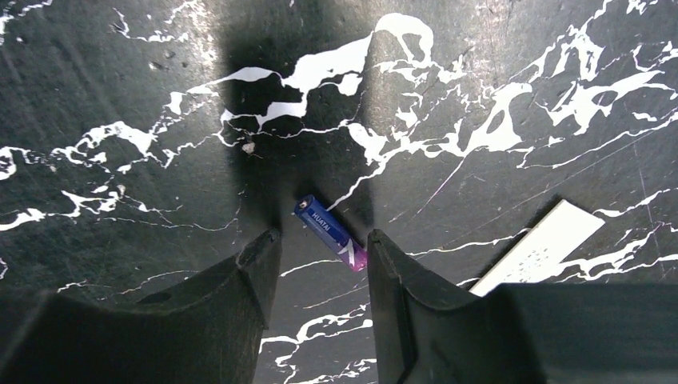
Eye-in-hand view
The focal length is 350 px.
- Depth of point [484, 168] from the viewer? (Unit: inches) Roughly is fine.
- 6 in.
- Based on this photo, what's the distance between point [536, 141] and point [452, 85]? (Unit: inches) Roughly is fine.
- 2 in.
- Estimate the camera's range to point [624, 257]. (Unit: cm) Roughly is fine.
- 19 cm.
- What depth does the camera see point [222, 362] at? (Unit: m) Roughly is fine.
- 0.07 m.
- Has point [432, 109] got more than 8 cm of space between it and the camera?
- Yes.
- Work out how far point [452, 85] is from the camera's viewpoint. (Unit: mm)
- 123 mm.
